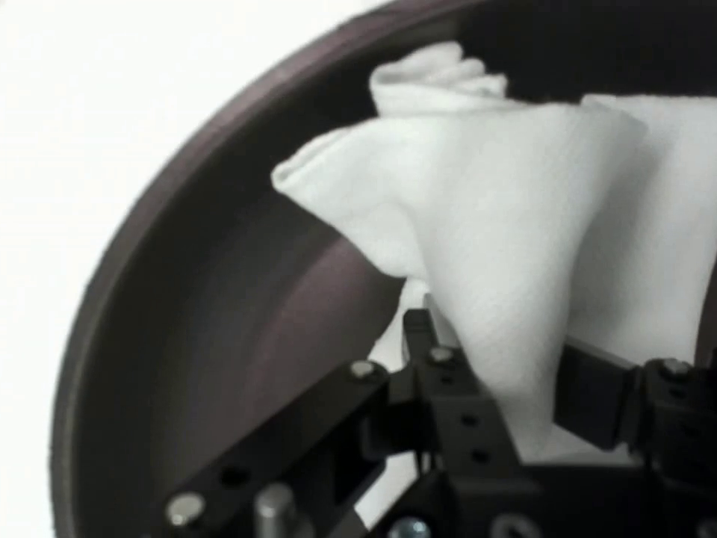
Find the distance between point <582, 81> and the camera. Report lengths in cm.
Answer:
15.3
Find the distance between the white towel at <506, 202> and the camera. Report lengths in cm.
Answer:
12.6
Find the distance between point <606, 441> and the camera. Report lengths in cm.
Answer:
12.8
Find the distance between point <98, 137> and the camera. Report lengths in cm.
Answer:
20.2
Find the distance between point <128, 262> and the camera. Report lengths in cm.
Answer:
15.3
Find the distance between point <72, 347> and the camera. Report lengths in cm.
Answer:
15.6
